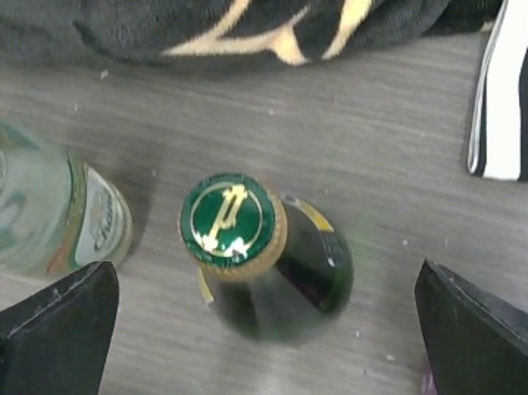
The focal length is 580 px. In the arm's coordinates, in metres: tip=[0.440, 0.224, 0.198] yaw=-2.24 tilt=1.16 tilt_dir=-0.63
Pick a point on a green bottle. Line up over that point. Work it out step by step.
Green bottle: at (296, 285)
Spot straight below the gripper: (267, 280)
Error right in the image ≈ 0.005 m
Error up in the image ≈ 0.005 m
Image right, in the arm's axes = (cos(yaw), sin(yaw)) = (cos(-2.24), sin(-2.24)) = (-0.620, -0.784)
Image up, in the arm's axes = (-sin(yaw), cos(yaw)) = (0.784, -0.620)
Move = error right × image right + error up × image up = 0.005 × (-0.620, -0.784) + 0.005 × (0.784, -0.620) = (0.001, -0.007) m
Goal = tip + move = (0.440, 0.224) + (0.001, -0.007) = (0.441, 0.217) m
Length of the move = √(0.001² + (-0.007)²) = 0.007 m
Lined up already (within 0.02 m)? 0.007 < 0.02, so yes
